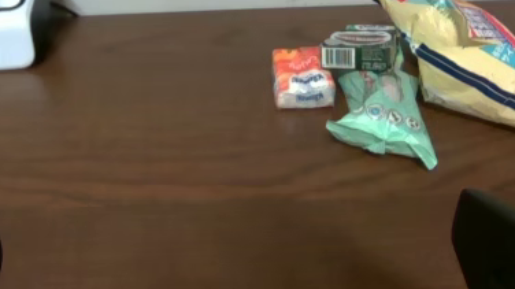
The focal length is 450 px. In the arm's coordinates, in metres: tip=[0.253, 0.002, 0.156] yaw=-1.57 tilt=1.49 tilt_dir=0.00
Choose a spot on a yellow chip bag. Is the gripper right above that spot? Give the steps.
Yellow chip bag: at (485, 80)
Going straight down, the gripper lands: below the picture
Error right in the picture ≈ 0.208 m
Error up in the picture ≈ 0.239 m
Picture right, in the arm's axes = (cos(yaw), sin(yaw)) = (cos(-1.57), sin(-1.57)) = (0.001, -1.000)
Picture up, in the arm's axes = (-sin(yaw), cos(yaw)) = (1.000, 0.001)
Move = error right × picture right + error up × picture up = 0.208 × (0.001, -1.000) + 0.239 × (1.000, 0.001) = (0.239, -0.208) m
Goal = tip + move = (0.253, 0.002) + (0.239, -0.208) = (0.492, -0.206) m
Length of the move = √(0.239² + (-0.208)²) = 0.317 m
Lined up (within 0.02 m)? 0.317 ≥ 0.02, so no
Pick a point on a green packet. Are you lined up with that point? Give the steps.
Green packet: at (381, 128)
Going straight down, the gripper lands: below the picture
Error right in the picture ≈ 0.121 m
Error up in the picture ≈ 0.212 m
Picture right, in the arm's axes = (cos(yaw), sin(yaw)) = (cos(-1.57), sin(-1.57)) = (0.001, -1.000)
Picture up, in the arm's axes = (-sin(yaw), cos(yaw)) = (1.000, 0.001)
Move = error right × picture right + error up × picture up = 0.121 × (0.001, -1.000) + 0.212 × (1.000, 0.001) = (0.212, -0.121) m
Goal = tip + move = (0.253, 0.002) + (0.212, -0.121) = (0.465, -0.119) m
Length of the move = √(0.212² + (-0.121)²) = 0.244 m
Lined up (within 0.02 m)? 0.244 ≥ 0.02, so no
